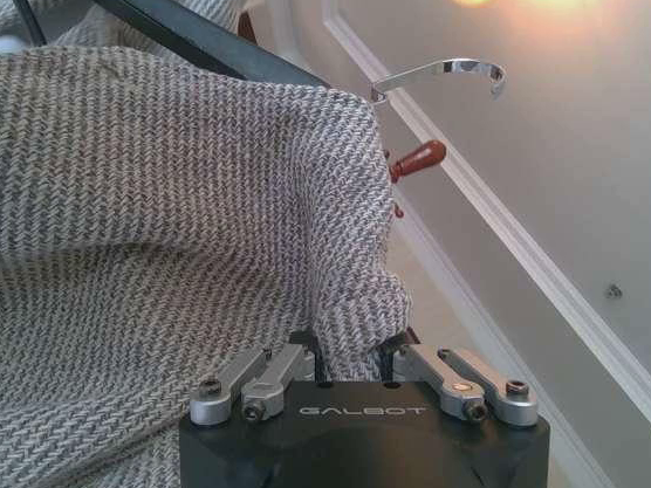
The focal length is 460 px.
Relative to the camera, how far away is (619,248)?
221.3 cm

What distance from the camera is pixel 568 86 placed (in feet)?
6.75

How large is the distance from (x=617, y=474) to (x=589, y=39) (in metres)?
2.67

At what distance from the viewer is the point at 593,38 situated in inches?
72.00

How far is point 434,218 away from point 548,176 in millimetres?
1394

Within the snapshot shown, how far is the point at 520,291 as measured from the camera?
119.96 inches

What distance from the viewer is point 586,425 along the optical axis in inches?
119.15

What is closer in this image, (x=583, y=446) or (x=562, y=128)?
(x=562, y=128)

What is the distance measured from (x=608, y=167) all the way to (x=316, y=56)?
11.571 ft

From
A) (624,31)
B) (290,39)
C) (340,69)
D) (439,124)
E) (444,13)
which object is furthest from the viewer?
(290,39)

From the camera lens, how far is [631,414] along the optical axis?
98.82 inches

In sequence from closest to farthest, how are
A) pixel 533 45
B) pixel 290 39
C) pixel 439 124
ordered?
pixel 533 45 < pixel 439 124 < pixel 290 39

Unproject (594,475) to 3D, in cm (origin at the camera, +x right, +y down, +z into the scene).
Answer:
(182.6, 157.8, 312.2)

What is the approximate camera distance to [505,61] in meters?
2.32

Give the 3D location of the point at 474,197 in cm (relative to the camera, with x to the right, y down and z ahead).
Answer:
(101.1, -31.8, 310.7)

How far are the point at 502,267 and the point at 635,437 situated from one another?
1199 mm

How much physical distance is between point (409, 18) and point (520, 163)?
4.116ft

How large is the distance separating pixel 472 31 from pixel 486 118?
0.51 m

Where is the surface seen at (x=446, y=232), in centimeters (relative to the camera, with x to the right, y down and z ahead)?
(98.3, -9.5, 373.2)

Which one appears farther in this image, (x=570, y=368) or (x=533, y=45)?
(x=570, y=368)

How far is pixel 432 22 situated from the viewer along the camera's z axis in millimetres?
2819

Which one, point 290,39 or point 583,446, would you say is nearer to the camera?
point 583,446

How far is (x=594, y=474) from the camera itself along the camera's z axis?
3.12 m
